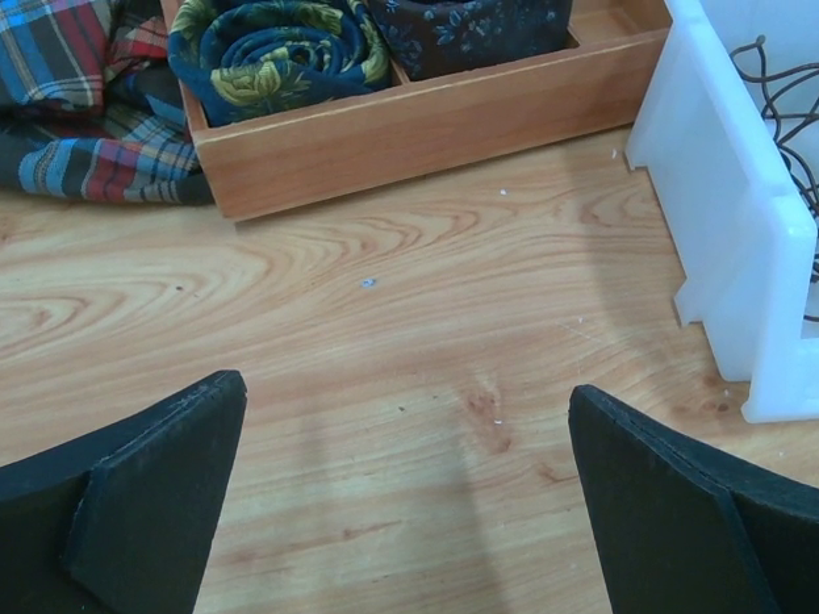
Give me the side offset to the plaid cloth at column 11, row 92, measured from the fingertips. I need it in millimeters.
left 194mm
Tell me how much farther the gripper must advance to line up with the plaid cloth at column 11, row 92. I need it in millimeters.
172mm
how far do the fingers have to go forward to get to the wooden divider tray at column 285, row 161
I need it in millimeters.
123mm
